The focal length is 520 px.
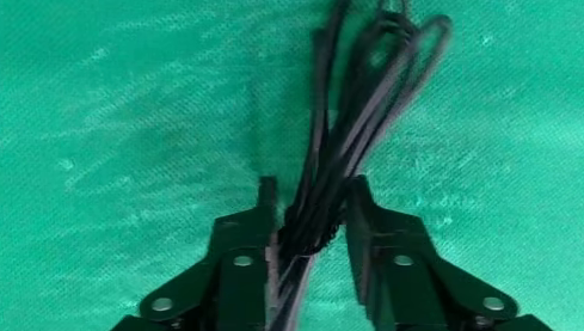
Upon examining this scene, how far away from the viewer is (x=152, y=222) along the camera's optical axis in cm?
16.1

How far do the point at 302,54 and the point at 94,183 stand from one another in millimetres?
73

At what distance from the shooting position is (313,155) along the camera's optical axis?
157mm

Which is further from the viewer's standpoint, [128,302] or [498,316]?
[128,302]

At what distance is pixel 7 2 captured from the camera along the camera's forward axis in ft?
0.46

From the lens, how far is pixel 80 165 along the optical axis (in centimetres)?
15.3

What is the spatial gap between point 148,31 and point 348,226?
0.256 ft

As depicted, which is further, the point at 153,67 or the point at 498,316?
the point at 153,67

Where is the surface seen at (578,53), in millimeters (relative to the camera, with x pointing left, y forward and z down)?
(-88, 162, -34)

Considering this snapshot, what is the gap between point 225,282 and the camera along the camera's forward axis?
0.10 meters

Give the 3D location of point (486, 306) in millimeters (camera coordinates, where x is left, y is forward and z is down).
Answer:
(-36, 97, 27)

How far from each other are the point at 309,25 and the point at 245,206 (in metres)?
0.06

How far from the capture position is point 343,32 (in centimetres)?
15.2

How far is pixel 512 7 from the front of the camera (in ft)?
0.52

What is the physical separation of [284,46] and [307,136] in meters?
0.03

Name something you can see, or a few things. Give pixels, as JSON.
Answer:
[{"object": "thin black looped cable", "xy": [372, 79]}]

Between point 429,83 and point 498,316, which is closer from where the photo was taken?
point 498,316

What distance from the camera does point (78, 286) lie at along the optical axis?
0.536 ft
